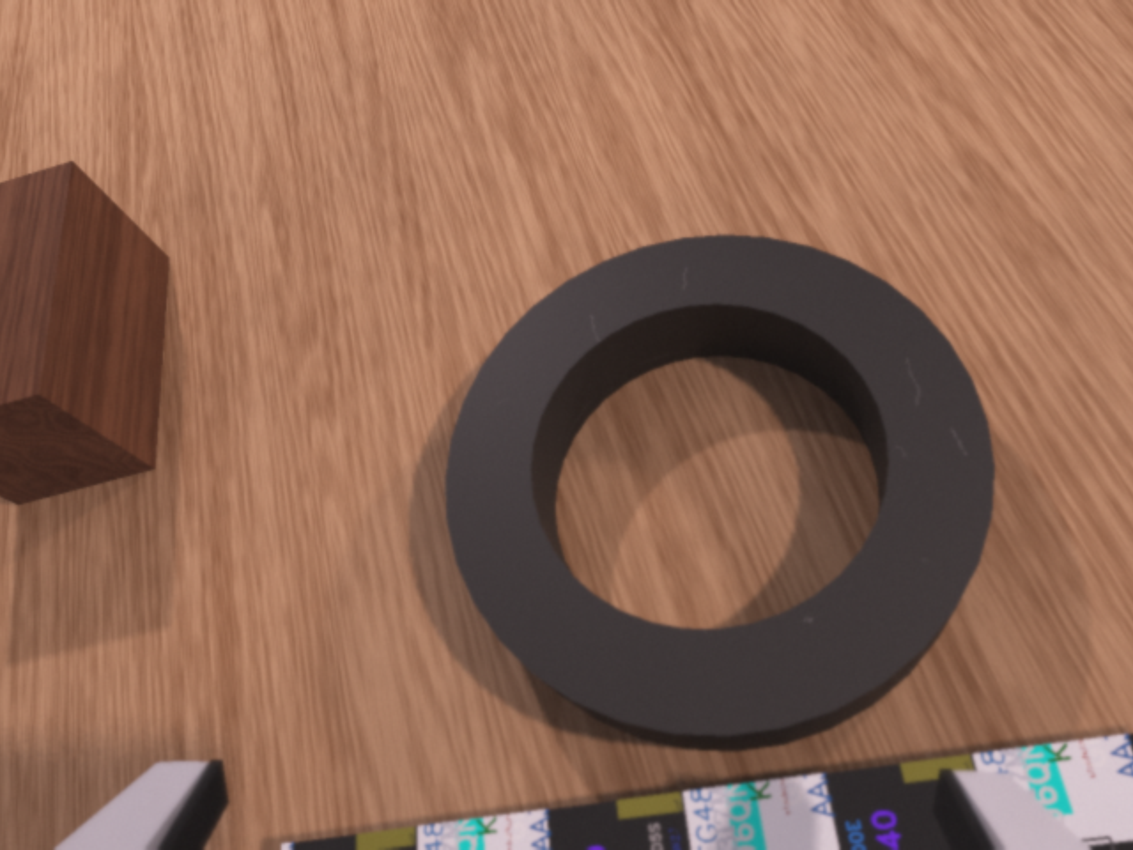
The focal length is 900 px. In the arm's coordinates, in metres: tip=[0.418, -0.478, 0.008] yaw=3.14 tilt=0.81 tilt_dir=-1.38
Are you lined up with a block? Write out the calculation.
Block: pixel (32, 340)
Going straight down, the gripper lands at: (630, 807)
Error right in the image: about -0.143 m
Error up in the image: about 0.105 m
Image right, in the arm's axes = (cos(yaw), sin(yaw)) = (cos(3.14), sin(3.14)) = (-1.000, 0.002)
Image up, in the arm's axes = (-sin(yaw), cos(yaw)) = (-0.002, -1.000)
Move = error right * image right + error up * image up = -0.143 * (-1.000, 0.002) + 0.105 * (-0.002, -1.000) = (0.143, -0.105) m
Goal = tip + move = (0.418, -0.478) + (0.143, -0.105) = (0.561, -0.583) m
Length of the move = sqrt(0.143^2 + (-0.105)^2) = 0.177 m
Lined up (within 0.02 m)? 0.177 >= 0.02, so no
